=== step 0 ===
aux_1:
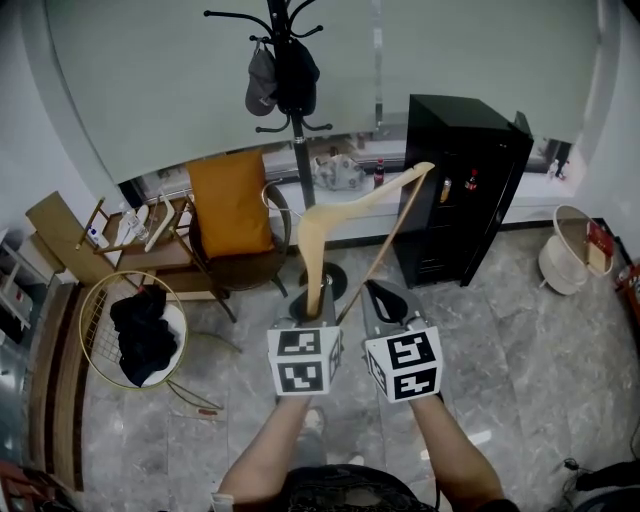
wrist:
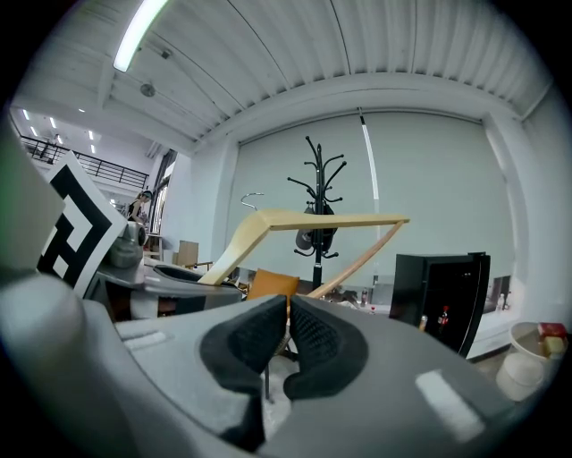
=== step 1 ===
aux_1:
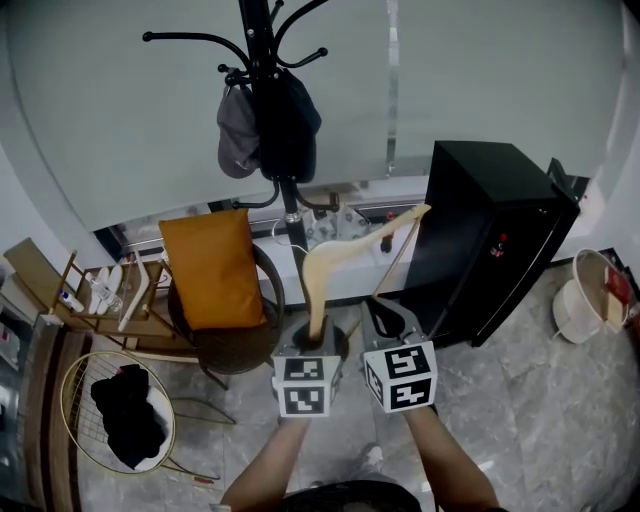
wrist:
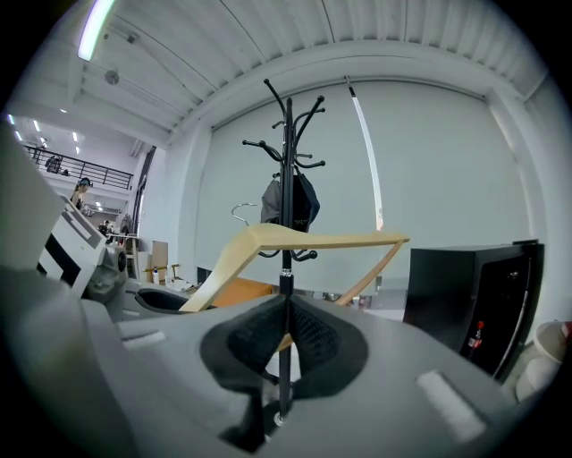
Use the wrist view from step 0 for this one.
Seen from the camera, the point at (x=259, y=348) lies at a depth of 7 cm.
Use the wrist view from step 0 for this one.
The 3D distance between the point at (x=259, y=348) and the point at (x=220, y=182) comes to 195 cm.
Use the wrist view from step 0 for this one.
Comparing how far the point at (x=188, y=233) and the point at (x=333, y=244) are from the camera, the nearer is the point at (x=333, y=244).
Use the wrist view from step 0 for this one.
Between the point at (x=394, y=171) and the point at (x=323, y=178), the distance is 80 cm.
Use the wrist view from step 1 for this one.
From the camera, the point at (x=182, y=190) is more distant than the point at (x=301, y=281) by 38 cm.
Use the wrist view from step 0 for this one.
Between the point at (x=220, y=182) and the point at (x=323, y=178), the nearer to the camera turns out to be the point at (x=323, y=178).
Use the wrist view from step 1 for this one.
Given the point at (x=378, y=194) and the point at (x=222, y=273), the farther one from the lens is the point at (x=378, y=194).
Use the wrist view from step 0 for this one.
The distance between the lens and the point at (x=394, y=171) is 98 cm.
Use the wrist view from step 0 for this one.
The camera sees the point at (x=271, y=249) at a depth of 141 cm.
